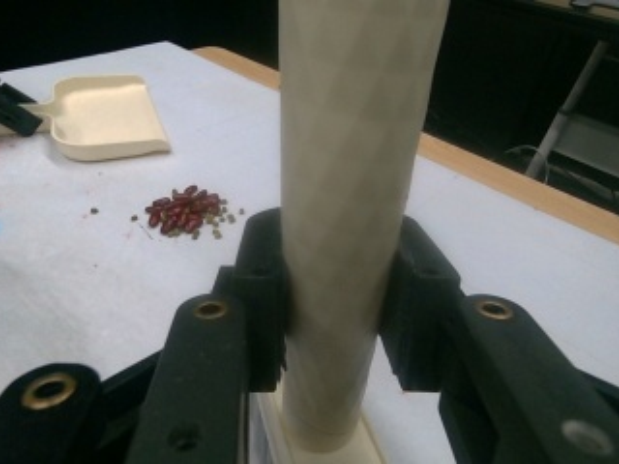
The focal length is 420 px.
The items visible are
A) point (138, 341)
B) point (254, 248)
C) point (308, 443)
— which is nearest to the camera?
point (254, 248)

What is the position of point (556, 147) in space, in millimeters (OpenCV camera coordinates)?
(888, -304, 1546)

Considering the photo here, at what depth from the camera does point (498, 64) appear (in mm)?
1697

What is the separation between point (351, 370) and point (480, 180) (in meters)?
0.43

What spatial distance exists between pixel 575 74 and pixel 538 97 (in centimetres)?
14.7

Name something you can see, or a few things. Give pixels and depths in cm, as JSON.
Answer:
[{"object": "dustpan", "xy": [101, 116], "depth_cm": 44.8}, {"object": "beans", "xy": [186, 211], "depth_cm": 34.2}]

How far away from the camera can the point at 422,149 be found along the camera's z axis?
0.52 meters

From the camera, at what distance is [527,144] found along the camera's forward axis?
1.68 meters

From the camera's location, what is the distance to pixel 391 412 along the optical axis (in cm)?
23.8

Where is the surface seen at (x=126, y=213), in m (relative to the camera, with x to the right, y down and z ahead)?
(-0.148, -0.015, 0.334)

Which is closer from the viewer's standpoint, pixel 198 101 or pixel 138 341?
pixel 138 341

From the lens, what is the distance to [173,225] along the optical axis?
32.7 cm

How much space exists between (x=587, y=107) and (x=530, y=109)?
0.698ft

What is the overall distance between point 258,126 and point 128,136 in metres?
0.14

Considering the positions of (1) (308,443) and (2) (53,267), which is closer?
(1) (308,443)

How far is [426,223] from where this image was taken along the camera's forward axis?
37.2 centimetres

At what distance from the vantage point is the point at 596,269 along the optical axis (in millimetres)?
349

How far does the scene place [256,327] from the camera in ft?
0.26
